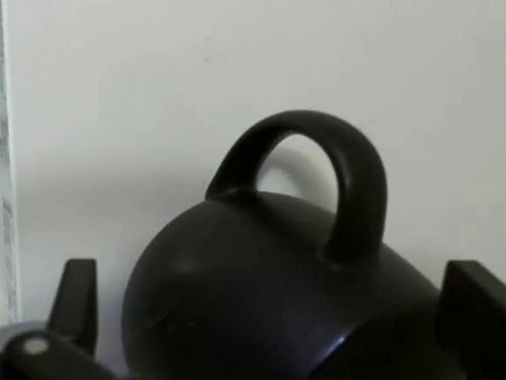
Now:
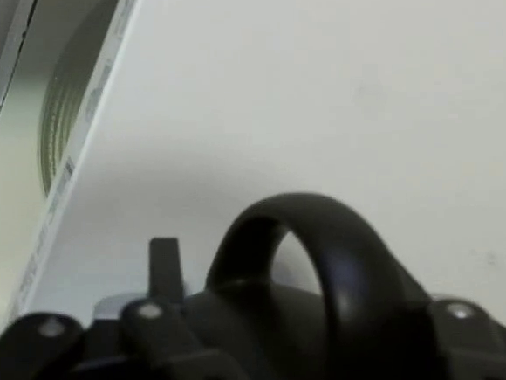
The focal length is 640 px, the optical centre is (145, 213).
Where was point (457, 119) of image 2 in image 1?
[286, 44]
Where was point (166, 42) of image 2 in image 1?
[41, 89]
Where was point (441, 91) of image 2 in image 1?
[265, 29]
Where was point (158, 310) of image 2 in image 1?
on the gripper
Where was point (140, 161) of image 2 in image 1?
[59, 181]
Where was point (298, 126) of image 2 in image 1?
[167, 103]
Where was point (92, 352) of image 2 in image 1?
on the gripper
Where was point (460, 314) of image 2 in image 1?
on the gripper
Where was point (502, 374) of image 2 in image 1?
on the gripper
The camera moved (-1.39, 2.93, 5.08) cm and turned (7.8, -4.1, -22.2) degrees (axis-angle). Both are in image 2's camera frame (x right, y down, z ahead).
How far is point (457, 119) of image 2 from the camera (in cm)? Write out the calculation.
In image 1: (286, 44)
Lens distortion: small
Without the rotation = (286, 44) rotated by (-7.8, 4.1, 22.2) degrees = (368, 204)
Disparity in x = 368 - 457 = -89 px
Pixels from centre = 368 - 145 = 223 px
Depth = (focal length * move right - pixels from centre * move ahead) / disparity = (640 * (-1.39) - 223 * 5.08) / (-89) = (-889.6 - 1132.84) / (-89) = -2022.44 / (-89) = 22.7 cm
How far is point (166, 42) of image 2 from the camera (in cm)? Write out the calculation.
In image 1: (41, 89)
Lens distortion: small
Without the rotation = (41, 89) rotated by (-7.8, 4.1, 22.2) degrees = (125, 156)
Disparity in y = 156 - 42 = 114 px
Pixels from centre = 156 - 213 = -57 px
Depth = (focal length * move down - pixels from centre * move ahead) / disparity = (640 * 2.93 - (-57) * 5.08) / 114 = (1875.2 - (-289.56)) / 114 = 2164.76 / 114 = 19.0 cm
